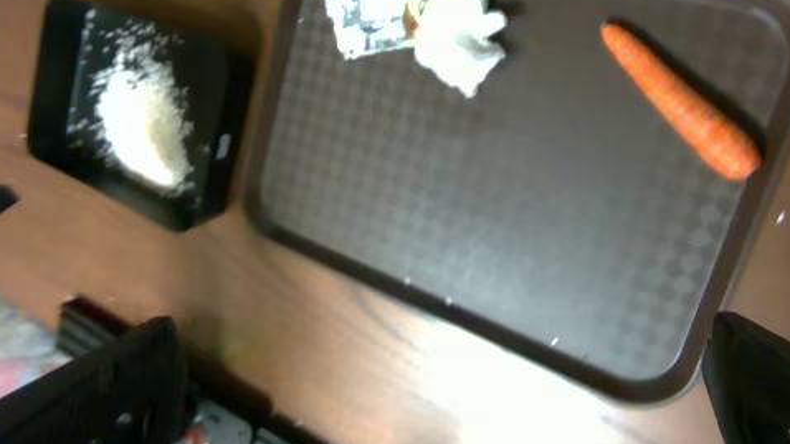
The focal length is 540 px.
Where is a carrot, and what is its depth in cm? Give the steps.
Position in the image: (680, 122)
Edge pixels: (604, 25), (751, 172)
Span in pixels = sqrt((751 - 604)^2 + (172 - 25)^2) = 208 px
Real span: about 13.6 cm
Depth = focal length * real span / span in pixels = 540 * 13.6 / 208 = 35.3 cm
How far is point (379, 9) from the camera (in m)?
0.433
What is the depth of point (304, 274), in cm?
50.3
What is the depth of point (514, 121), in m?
0.415
